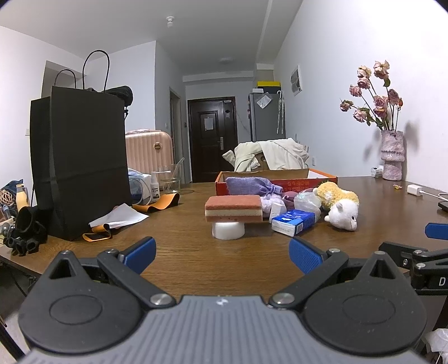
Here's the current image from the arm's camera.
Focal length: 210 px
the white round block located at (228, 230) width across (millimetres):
31
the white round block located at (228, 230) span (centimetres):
5.8
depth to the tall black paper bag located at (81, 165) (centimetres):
37.7
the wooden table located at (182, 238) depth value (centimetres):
36.9
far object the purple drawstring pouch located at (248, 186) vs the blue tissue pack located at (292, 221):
purple drawstring pouch
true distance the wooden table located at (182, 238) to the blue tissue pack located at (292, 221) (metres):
0.197
